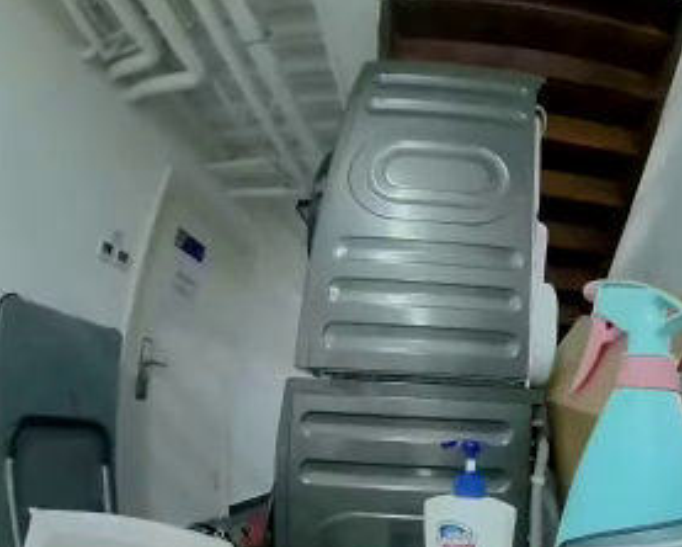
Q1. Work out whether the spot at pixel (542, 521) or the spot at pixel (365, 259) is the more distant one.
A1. the spot at pixel (365, 259)

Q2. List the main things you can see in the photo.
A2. I can see two stacked grey metal appliances, a spray bottle, a pump bottle, a door, a staircase, ceiling pipes and what looks like a folded chair.

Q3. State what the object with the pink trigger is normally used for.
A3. Spraying liquid

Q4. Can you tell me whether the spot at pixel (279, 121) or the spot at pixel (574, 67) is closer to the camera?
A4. the spot at pixel (574, 67)

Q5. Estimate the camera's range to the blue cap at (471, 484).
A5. 288 mm

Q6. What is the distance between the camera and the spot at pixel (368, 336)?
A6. 743 mm

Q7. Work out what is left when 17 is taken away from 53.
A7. Taking 17 away from 53 leaves 36.

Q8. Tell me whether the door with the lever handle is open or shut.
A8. The door is shut.

